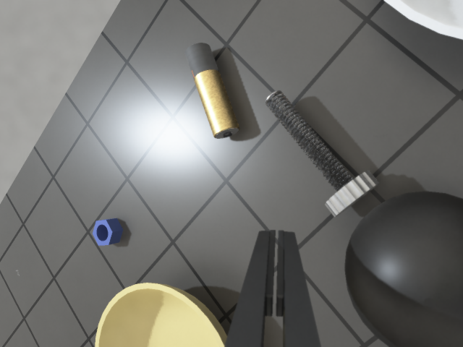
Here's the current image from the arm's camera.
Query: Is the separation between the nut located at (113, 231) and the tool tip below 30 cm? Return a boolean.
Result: True
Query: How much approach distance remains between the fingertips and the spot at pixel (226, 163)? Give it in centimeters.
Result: It's 7.0 cm.
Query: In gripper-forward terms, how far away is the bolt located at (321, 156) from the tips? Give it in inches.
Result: Looks like 1.4 in.
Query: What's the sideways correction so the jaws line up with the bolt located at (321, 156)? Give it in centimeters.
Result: Just about 1.9 cm to the right.
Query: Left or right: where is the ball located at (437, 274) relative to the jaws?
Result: Looks like right.
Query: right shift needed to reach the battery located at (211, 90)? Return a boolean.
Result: False
